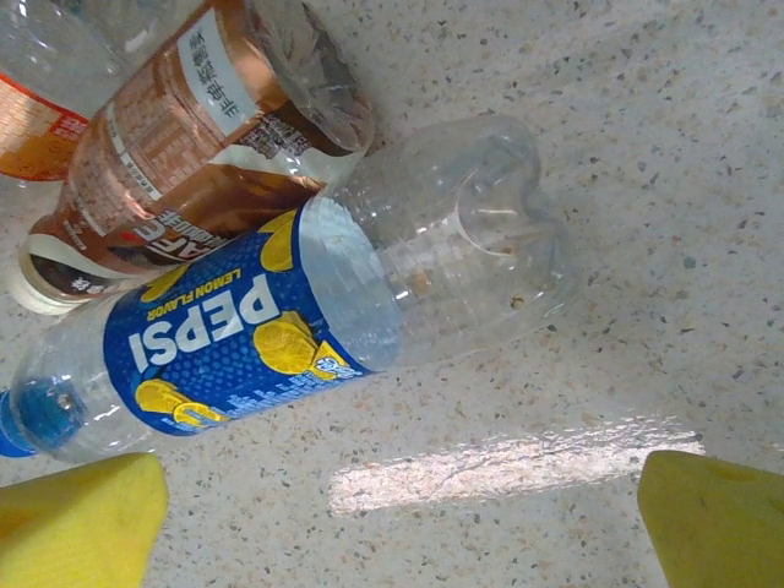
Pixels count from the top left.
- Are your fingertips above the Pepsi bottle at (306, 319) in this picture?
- no
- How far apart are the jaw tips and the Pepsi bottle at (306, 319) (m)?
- 0.05 m
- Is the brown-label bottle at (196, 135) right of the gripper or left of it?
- left
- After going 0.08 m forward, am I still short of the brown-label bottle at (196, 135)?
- no
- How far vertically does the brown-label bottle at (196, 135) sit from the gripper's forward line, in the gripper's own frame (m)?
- up 0.06 m
